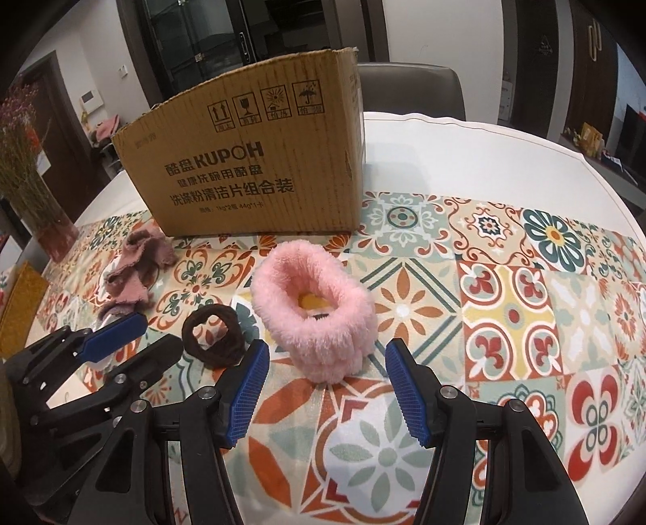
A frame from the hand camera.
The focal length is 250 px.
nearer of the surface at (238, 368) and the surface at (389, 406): The surface at (238, 368).
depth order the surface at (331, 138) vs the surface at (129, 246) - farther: The surface at (129, 246).
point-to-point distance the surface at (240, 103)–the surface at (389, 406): 0.214m.
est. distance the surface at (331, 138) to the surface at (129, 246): 0.238m.
